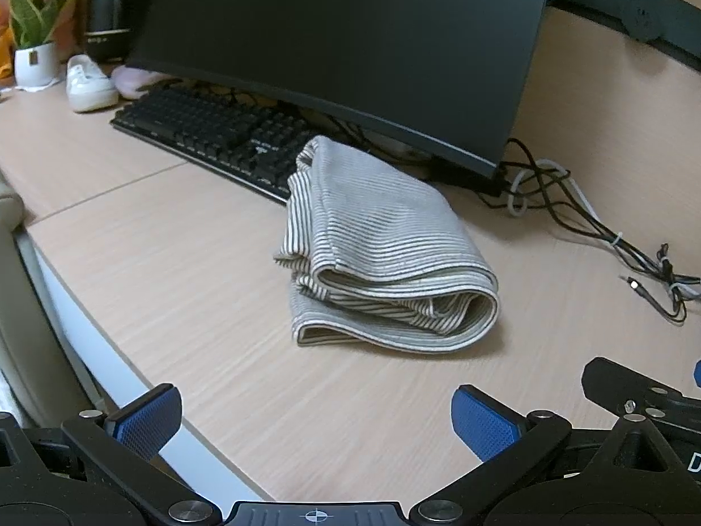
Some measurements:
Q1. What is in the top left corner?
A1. It is a green plant in a white pot.

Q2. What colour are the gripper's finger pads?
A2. Blue

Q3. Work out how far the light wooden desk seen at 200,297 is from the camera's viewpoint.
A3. 34.1 centimeters

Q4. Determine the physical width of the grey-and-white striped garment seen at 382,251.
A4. 14.7 centimeters

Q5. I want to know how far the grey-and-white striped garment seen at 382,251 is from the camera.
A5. 30.7 centimeters

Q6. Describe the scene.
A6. A folded striped cloth lies on a light wooden desk in front of a dark monitor and a keyboard. Tangled cables lie on the right, and a potted plant and a white shoe are at the far left. A gripper's two jaws reach in from the bottom.

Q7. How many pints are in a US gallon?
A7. Eight pints

